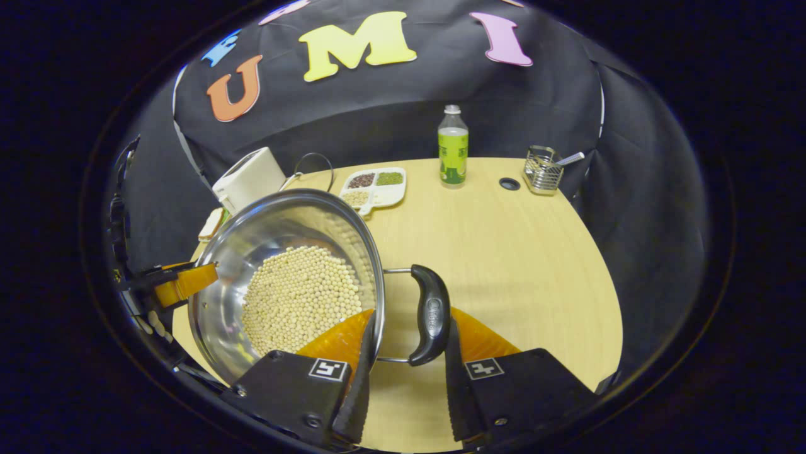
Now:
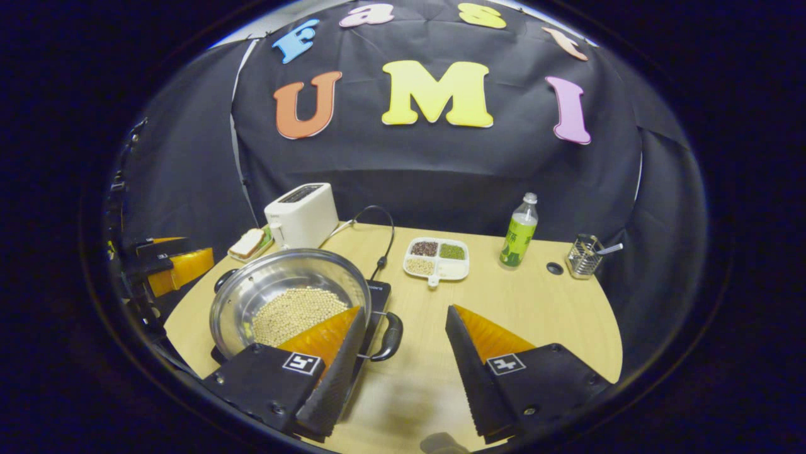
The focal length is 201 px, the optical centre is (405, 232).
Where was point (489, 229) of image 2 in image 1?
[431, 153]
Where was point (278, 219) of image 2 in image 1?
[224, 191]
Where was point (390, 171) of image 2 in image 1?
[321, 120]
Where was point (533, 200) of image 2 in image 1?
[455, 111]
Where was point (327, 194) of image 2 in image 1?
[267, 156]
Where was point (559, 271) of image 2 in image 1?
[515, 187]
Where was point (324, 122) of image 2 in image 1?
[254, 98]
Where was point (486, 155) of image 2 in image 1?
[413, 84]
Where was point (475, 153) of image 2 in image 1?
[400, 84]
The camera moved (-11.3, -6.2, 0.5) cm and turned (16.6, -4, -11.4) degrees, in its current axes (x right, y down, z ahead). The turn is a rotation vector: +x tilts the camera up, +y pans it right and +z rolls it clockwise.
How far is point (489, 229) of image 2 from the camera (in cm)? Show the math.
Same point in image 1: (431, 153)
Lens distortion: too large to triangulate
Depth ≈ 69.5 cm
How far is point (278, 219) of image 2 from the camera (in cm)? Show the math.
Same point in image 1: (224, 191)
Lens distortion: too large to triangulate
Depth ≈ 41.9 cm
